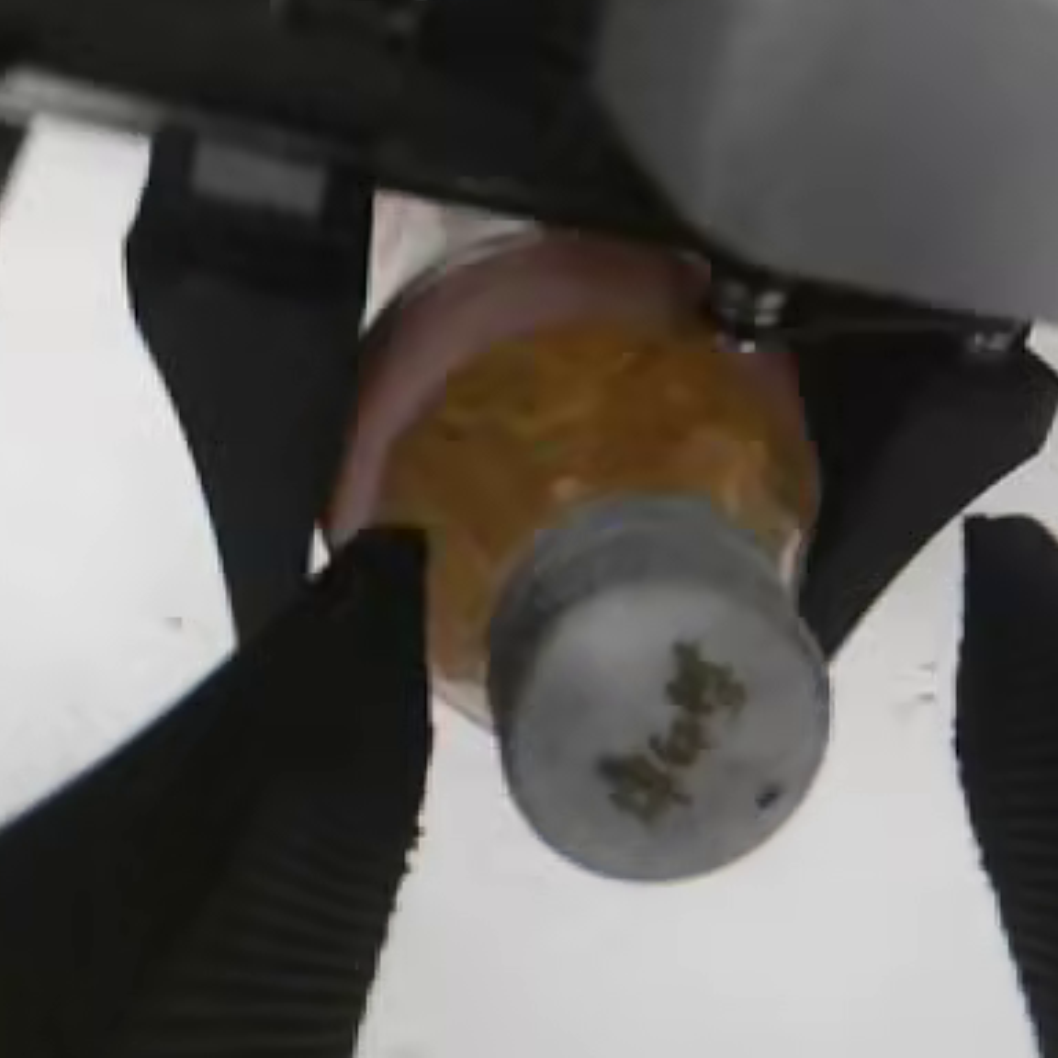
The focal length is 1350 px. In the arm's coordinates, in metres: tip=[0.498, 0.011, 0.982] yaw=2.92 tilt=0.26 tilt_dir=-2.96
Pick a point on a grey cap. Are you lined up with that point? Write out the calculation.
Grey cap: at (659, 670)
Where the gripper would land: (706, 630)
Error right in the picture ≈ -0.006 m
Error up in the picture ≈ 0.003 m
Picture right, in the arm's axes = (cos(yaw), sin(yaw)) = (cos(2.92), sin(2.92)) = (-0.976, 0.220)
Picture up, in the arm's axes = (-sin(yaw), cos(yaw)) = (-0.220, -0.976)
Move = error right * picture right + error up * picture up = -0.006 * (-0.976, 0.220) + 0.003 * (-0.220, -0.976) = (0.005, -0.004) m
New position = tip + move = (0.498, 0.011) + (0.005, -0.004) = (0.503, 0.007) m
Distance to move = sqrt(0.005^2 + (-0.004)^2) = 0.006 m
Lined up (within 0.02 m)? 0.006 < 0.02, so yes
